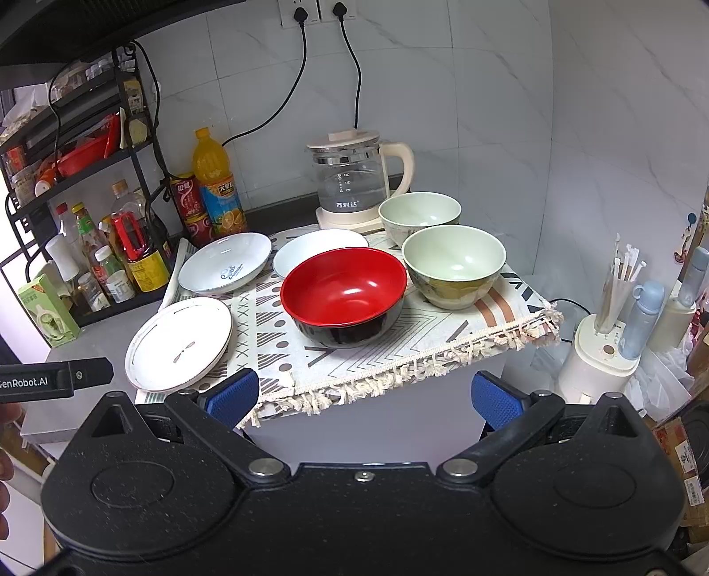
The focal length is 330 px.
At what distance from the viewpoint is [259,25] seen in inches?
20.01

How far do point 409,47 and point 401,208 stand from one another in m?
0.426

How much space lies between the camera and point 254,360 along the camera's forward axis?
432 millimetres

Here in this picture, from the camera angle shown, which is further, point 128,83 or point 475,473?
point 128,83

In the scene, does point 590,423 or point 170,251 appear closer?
point 590,423

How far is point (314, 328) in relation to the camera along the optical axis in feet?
1.210

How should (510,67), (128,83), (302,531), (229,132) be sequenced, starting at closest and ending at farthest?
(302,531), (128,83), (229,132), (510,67)

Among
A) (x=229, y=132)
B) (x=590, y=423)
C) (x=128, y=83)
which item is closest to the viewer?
(x=590, y=423)

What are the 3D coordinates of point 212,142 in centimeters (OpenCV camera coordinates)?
(-31.5, -31.6, 58.8)

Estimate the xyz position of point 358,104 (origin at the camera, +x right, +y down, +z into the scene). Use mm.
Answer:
(-13, -440, 683)

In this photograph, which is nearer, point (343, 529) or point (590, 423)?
point (343, 529)

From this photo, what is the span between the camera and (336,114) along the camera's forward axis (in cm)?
68.9

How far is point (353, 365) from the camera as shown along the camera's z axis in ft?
1.360

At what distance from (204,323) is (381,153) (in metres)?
0.452

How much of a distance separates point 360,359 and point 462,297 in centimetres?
15.7

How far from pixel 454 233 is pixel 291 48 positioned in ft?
1.752

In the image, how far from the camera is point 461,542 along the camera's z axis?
1.49 inches

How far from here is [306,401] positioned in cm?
40.1

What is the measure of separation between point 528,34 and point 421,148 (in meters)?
0.517

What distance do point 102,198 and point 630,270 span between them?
126.1cm

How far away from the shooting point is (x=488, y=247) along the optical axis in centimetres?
47.5

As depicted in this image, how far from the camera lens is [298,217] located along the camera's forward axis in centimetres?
75.6

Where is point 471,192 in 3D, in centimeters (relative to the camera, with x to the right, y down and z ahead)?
(32.1, -30.0, 91.8)
